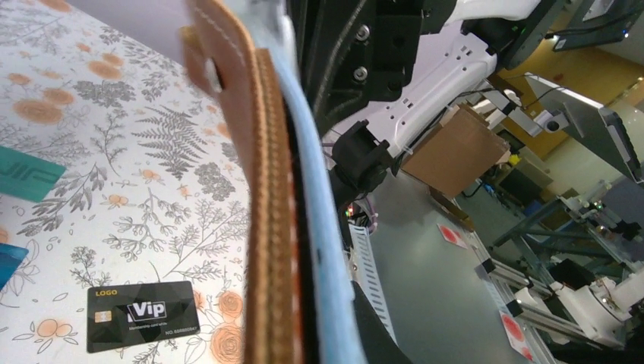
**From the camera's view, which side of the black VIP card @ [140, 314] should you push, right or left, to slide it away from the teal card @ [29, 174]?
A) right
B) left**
B) left

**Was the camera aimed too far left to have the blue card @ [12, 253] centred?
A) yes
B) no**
B) no

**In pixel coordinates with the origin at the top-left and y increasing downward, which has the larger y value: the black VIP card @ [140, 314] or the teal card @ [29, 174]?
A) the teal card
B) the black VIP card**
B) the black VIP card

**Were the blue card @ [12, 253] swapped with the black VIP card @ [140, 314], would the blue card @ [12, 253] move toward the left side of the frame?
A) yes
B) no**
B) no

